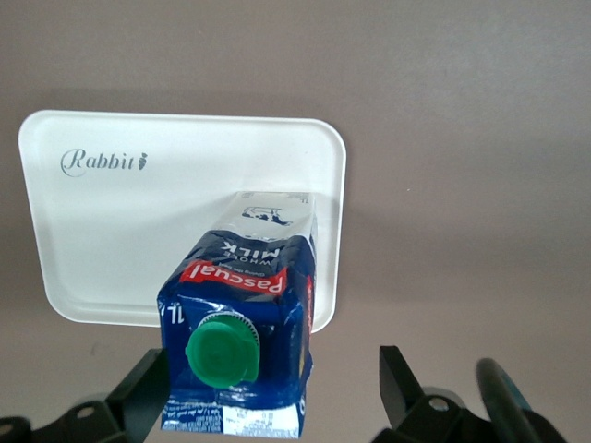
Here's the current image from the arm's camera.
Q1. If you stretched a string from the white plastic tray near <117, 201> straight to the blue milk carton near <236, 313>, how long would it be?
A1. Roughly 252 mm in a straight line.

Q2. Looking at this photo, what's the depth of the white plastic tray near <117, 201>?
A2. The white plastic tray near <117, 201> sits about 351 mm away.

